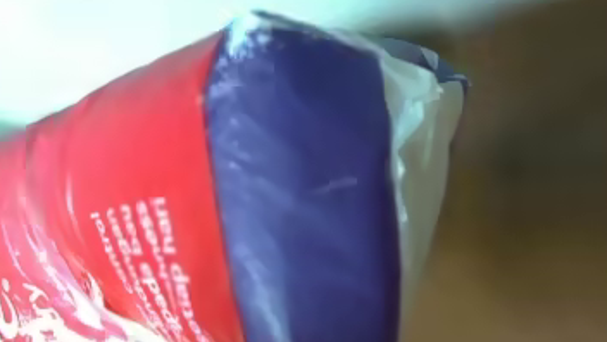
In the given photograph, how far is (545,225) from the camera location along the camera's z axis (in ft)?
1.009

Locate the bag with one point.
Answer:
(171, 273)

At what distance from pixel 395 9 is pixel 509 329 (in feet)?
0.698

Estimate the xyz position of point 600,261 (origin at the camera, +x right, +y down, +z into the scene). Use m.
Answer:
(0.148, 0.045, 0.284)

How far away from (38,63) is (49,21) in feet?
0.229

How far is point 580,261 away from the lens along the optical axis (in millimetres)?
290

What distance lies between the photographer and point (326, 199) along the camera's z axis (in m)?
0.069

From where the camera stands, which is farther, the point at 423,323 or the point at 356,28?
the point at 356,28

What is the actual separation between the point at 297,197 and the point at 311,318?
0.015 metres

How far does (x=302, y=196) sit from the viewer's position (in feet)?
0.226

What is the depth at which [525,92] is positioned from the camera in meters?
0.346

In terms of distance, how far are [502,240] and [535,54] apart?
11.9 cm

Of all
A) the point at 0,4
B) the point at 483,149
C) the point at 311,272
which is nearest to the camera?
the point at 311,272

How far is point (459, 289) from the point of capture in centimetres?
32.0

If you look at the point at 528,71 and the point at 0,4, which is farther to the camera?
the point at 0,4

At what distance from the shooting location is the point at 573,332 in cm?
27.8

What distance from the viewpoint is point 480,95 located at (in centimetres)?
36.4

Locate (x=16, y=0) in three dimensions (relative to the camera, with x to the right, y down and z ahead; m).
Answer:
(-0.214, -0.127, 0.410)
